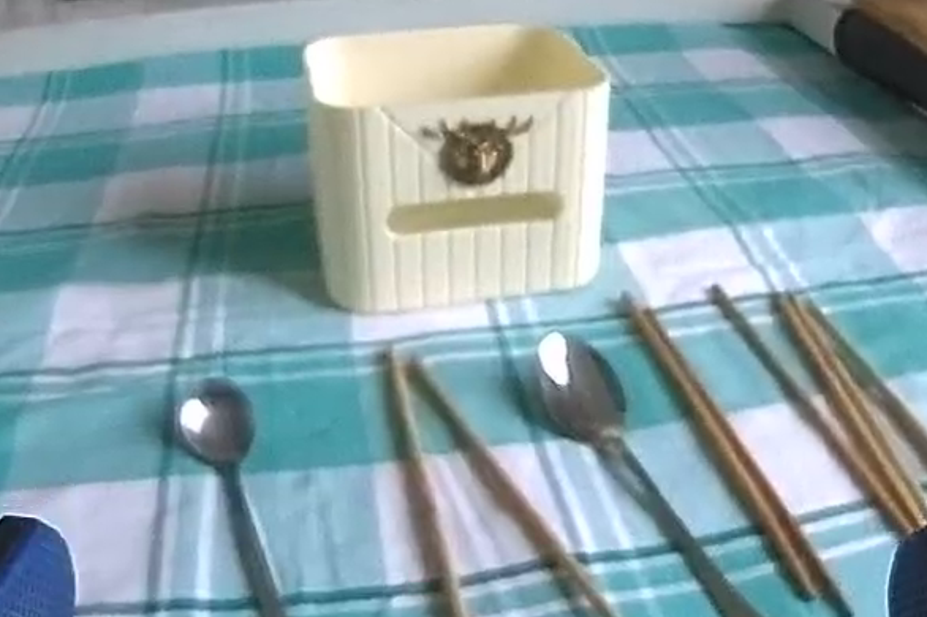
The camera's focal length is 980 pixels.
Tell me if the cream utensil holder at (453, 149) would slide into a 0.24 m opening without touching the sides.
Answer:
yes
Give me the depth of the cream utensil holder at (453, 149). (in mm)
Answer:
509 mm
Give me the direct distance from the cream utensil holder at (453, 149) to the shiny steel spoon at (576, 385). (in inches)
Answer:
5.5 in
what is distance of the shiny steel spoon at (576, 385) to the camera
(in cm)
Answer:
46.8 cm
